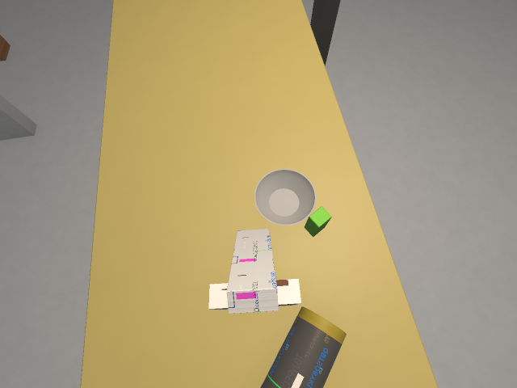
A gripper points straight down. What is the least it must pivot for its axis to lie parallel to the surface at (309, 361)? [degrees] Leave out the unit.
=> 89
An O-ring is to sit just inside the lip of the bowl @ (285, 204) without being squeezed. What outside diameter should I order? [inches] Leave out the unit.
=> 4.0
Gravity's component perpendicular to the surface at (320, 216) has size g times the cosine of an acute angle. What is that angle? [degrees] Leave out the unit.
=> 0
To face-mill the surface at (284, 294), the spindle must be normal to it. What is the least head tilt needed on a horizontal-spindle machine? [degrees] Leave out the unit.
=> 90
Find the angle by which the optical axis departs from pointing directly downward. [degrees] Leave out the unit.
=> 24
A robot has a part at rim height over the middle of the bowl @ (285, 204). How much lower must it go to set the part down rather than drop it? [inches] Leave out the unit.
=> 1.1
